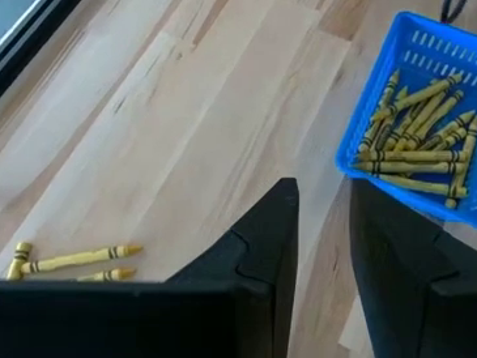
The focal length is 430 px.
<question>If this photo were cropped to just its right half, would most of the yellow crayon at pixel (120, 251) survive the crop?</question>
<answer>no</answer>
<question>Say the yellow crayon at pixel (120, 251) is blown rightward. Does it drift toward the middle or the edge of the image?</question>
<answer>the middle</answer>
